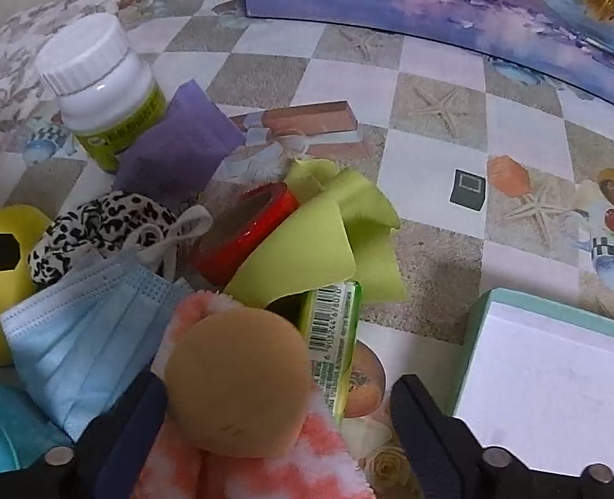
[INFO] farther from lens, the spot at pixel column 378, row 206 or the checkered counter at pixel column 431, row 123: the checkered counter at pixel column 431, row 123
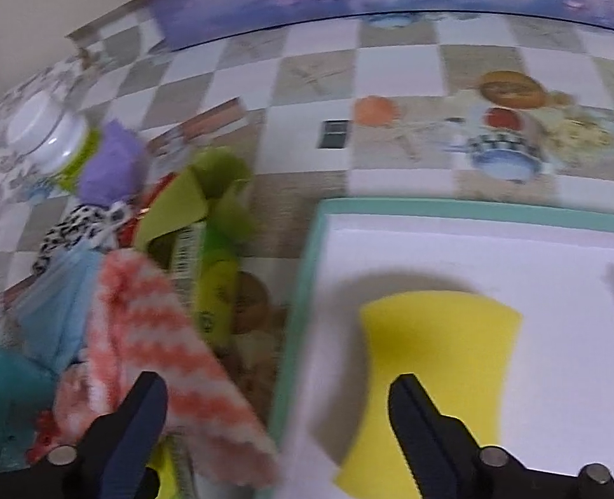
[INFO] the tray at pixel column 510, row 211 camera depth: 18 centimetres
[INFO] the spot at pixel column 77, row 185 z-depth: 26 centimetres
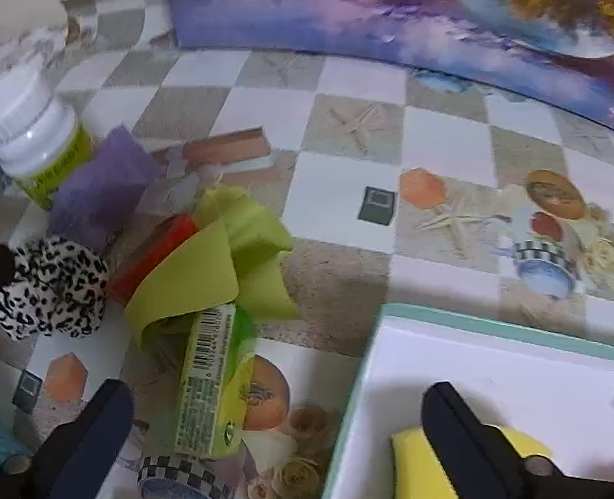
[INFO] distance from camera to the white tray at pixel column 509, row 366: 18 centimetres
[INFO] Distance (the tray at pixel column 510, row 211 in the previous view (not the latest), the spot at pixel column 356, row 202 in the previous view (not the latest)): 8 centimetres
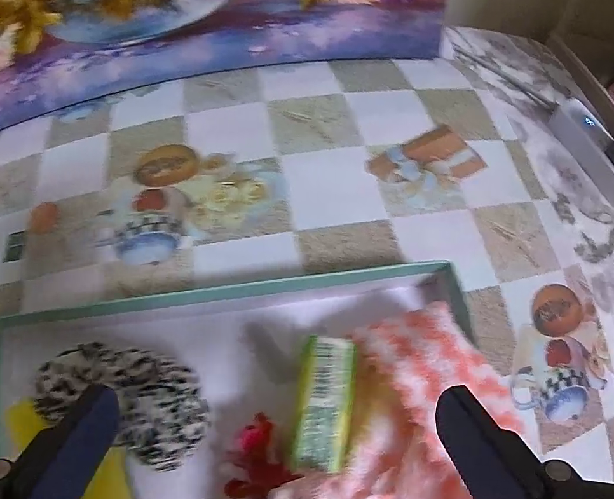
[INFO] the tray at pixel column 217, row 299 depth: 21 centimetres
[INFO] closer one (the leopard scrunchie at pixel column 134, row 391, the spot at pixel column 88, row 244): the leopard scrunchie at pixel column 134, row 391
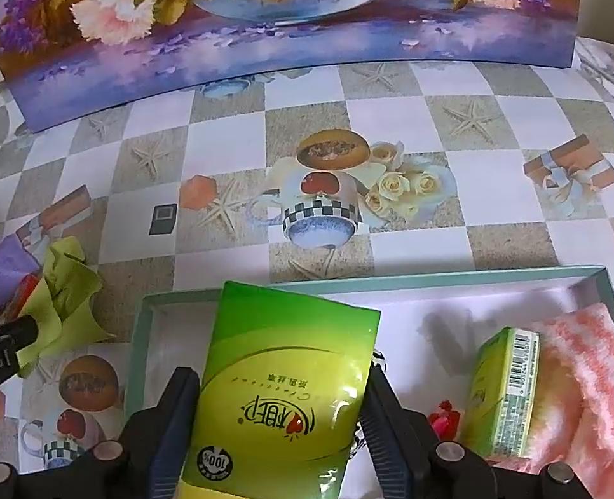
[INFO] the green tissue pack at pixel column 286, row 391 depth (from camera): 10 centimetres
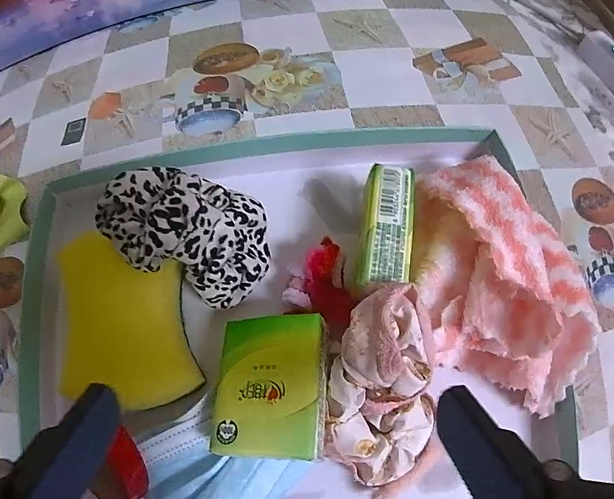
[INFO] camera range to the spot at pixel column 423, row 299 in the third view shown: 20 centimetres
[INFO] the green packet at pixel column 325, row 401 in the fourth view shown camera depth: 16 centimetres
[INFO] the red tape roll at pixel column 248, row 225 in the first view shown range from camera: 16 centimetres
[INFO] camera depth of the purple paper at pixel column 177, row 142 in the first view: 18 centimetres
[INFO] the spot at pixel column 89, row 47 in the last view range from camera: 31 centimetres
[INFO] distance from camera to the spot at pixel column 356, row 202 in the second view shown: 20 centimetres
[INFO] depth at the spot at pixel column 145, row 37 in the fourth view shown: 28 centimetres
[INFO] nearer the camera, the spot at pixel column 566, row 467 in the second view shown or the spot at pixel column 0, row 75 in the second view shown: the spot at pixel column 566, row 467 in the second view shown
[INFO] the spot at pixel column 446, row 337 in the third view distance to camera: 19 centimetres
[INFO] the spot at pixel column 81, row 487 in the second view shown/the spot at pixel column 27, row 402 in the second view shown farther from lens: the spot at pixel column 27, row 402 in the second view shown
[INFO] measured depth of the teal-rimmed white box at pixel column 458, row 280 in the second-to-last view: 21 centimetres
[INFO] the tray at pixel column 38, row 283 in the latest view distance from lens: 19 centimetres
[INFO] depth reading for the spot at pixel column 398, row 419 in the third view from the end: 17 centimetres
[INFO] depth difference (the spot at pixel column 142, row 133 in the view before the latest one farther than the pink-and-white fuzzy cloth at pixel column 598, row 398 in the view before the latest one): 18 centimetres
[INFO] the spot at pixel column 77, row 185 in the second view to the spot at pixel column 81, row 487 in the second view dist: 26 centimetres
